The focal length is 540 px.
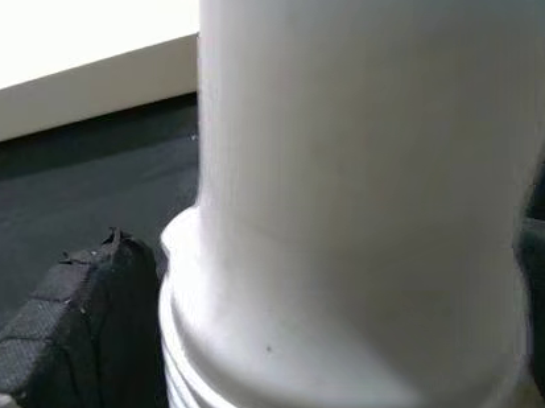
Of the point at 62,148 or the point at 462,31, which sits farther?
the point at 62,148

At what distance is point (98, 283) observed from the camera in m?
0.080

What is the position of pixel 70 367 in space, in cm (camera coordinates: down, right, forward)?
(2.1, -2.6, 7.0)

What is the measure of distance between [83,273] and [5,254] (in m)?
0.198

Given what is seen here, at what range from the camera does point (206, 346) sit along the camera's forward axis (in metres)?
0.065

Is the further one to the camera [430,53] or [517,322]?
[517,322]

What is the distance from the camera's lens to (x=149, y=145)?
274mm

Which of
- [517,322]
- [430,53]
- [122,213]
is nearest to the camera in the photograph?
[430,53]

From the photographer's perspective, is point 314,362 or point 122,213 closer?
point 314,362

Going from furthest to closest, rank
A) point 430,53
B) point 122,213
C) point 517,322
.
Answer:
point 122,213, point 517,322, point 430,53

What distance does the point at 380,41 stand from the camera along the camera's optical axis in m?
0.051

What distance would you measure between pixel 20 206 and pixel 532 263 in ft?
0.842

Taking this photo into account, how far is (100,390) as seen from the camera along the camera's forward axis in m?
0.078

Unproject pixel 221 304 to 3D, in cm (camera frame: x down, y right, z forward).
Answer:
(1.2, -0.6, 6.4)

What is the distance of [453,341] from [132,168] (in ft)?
0.730

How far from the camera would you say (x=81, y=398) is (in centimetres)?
7.3

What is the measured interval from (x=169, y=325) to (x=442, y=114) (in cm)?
4.4

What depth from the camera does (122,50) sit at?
289mm

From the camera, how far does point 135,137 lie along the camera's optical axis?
0.283m

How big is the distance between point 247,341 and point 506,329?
36 millimetres

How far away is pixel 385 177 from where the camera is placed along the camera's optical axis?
0.061m

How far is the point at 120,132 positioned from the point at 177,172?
6.1cm

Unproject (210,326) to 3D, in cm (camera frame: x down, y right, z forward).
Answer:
(1.5, -0.7, 6.5)
